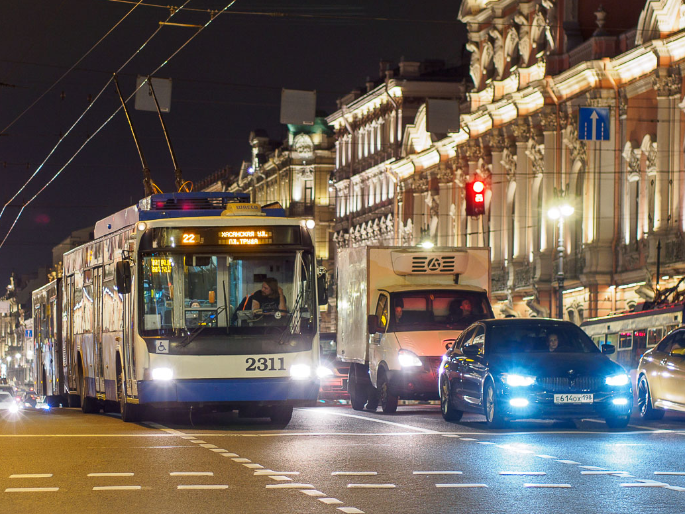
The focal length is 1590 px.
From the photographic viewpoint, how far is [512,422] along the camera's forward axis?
77.8ft

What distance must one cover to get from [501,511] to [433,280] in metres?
17.8

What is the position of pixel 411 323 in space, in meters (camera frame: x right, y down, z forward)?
(1.21, 1.17, 27.94)

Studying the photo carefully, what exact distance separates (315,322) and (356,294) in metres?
7.51

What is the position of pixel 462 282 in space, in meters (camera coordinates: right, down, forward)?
(2.23, 0.47, 29.52)

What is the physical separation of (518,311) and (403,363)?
38.9m

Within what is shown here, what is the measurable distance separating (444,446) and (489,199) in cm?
5127

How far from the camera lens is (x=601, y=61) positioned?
181 ft

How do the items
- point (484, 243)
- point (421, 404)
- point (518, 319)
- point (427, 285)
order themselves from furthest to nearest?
point (484, 243), point (421, 404), point (427, 285), point (518, 319)

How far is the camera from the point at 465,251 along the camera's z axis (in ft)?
96.5

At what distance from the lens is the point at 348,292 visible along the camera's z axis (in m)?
30.9

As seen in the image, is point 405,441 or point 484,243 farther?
point 484,243

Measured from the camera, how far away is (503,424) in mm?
21838

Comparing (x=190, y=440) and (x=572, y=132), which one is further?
(x=572, y=132)

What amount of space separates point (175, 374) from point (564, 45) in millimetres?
40368

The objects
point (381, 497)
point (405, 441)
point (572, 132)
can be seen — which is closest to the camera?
point (381, 497)

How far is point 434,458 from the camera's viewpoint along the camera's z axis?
54.2 feet

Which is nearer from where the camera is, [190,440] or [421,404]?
[190,440]

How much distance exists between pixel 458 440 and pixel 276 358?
3.76m

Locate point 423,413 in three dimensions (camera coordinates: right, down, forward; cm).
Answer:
(146, 282, 2872)

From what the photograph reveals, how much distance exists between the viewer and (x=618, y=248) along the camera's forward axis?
5537cm

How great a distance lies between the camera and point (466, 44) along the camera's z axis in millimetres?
71023

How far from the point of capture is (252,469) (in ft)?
49.7
